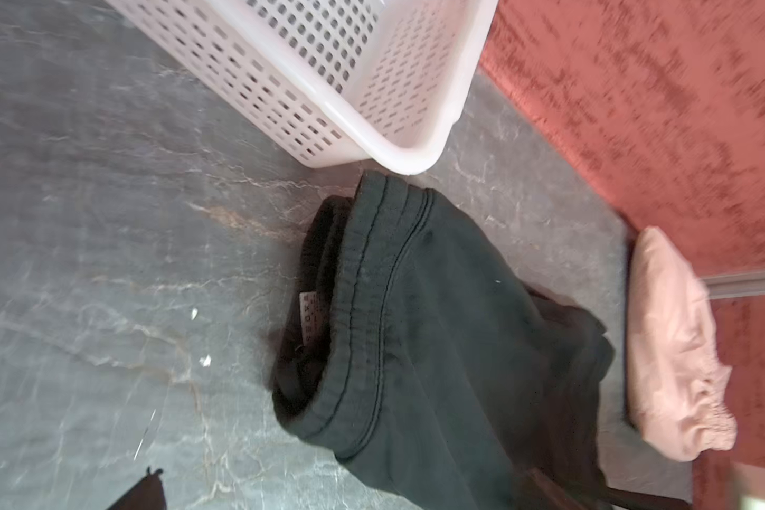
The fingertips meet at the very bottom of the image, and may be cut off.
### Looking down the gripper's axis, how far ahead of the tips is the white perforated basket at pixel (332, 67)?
28.8 centimeters

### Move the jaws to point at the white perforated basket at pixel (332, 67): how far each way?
left: 0.3 centimeters; up: 10.9 centimeters

